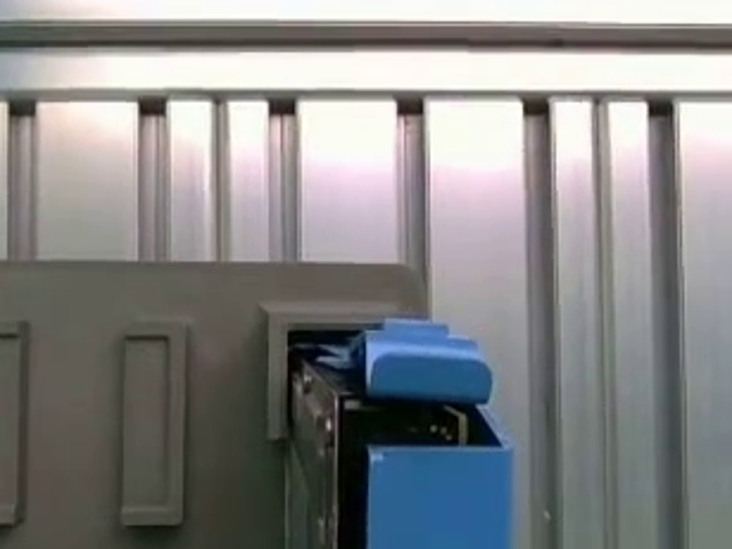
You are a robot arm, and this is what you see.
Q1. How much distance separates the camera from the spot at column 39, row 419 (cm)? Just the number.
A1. 26.8

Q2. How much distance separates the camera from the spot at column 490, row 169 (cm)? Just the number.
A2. 29.5

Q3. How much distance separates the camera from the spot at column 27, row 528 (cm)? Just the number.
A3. 26.7

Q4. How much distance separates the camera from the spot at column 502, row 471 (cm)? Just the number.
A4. 13.0

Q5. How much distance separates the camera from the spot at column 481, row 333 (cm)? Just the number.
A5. 29.2

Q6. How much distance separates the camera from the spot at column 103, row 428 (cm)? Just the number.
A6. 27.1

